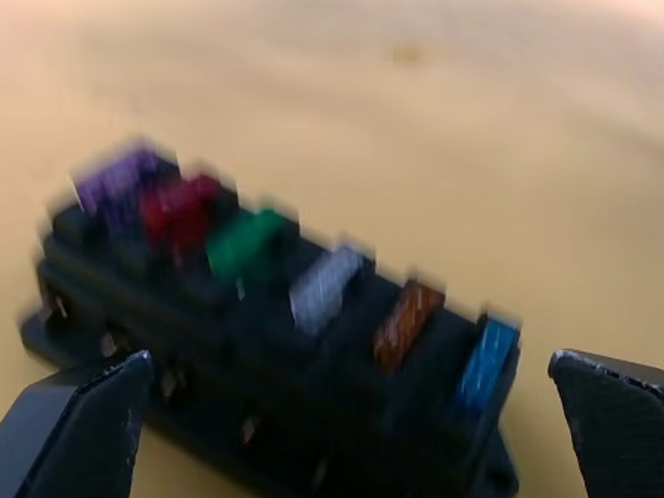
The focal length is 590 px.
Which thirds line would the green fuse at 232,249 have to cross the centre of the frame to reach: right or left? right
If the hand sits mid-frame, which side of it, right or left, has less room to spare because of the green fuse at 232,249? left
